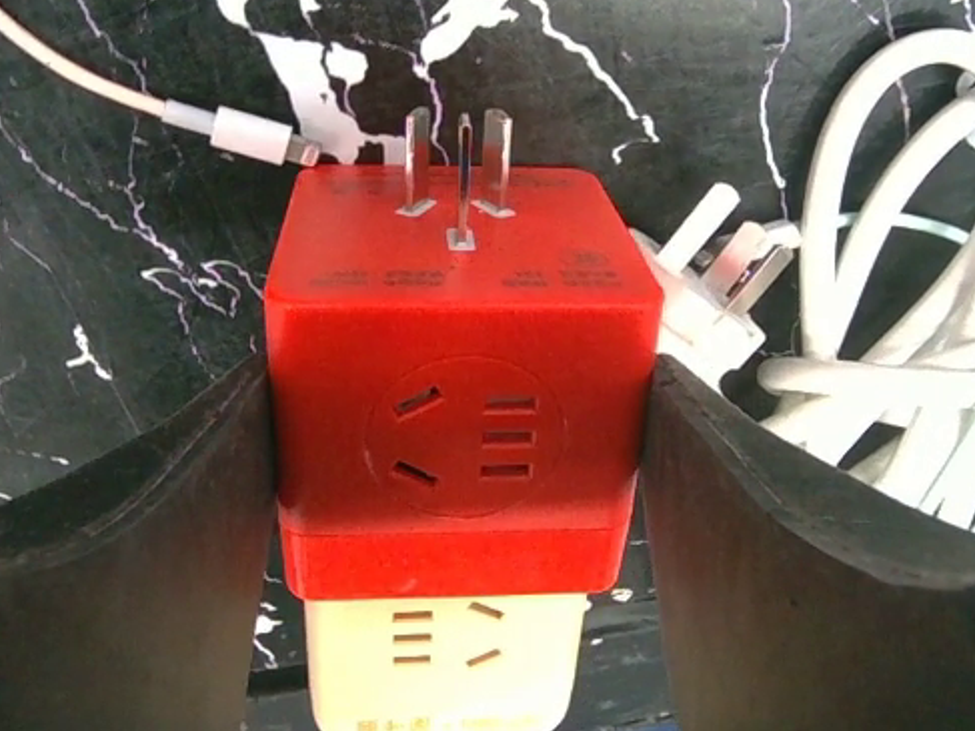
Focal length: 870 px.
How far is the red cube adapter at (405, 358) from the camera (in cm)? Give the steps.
Actual size ≈ 5.7 cm
Edge pixels: (268, 362), (653, 352)
Apparent size = √((653 − 268)² + (362 − 352)²) = 385 px
Distance from the camera = focal length × actual size / apparent size = 870 × 5.7 / 385 = 12.9 cm
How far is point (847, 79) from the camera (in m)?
0.17
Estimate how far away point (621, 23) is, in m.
0.16
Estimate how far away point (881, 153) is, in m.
0.18
